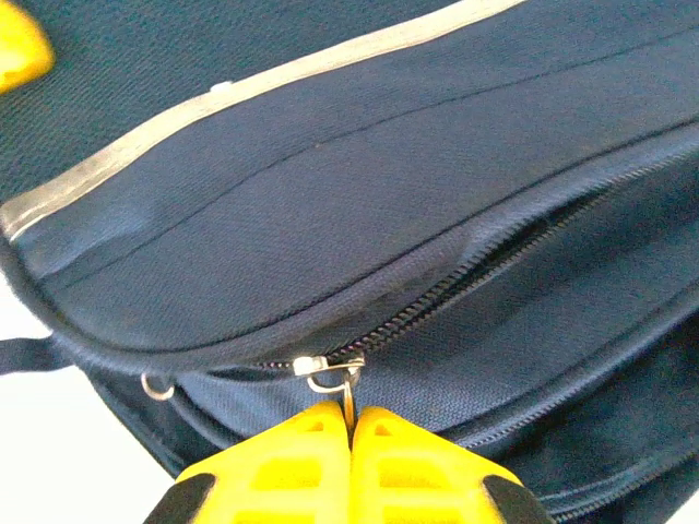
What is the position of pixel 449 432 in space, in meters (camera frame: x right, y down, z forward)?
(0.025, 0.042, 0.108)

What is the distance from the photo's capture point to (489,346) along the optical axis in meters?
0.115

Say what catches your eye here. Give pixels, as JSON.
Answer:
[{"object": "slider", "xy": [311, 366]}, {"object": "zipper", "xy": [481, 268]}]

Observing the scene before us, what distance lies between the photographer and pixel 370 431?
7.8cm

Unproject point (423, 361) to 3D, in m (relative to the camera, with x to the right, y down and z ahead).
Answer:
(0.019, 0.025, 0.111)

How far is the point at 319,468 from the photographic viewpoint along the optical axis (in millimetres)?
67

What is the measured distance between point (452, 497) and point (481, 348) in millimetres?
60

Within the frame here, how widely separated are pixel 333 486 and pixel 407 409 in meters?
0.053

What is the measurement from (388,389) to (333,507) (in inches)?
2.18

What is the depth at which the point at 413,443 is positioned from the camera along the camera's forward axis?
7.3 centimetres

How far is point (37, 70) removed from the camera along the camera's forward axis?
11.7 centimetres

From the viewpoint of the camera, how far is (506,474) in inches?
2.52

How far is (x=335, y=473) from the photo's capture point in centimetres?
6.4

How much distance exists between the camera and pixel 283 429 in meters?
0.079
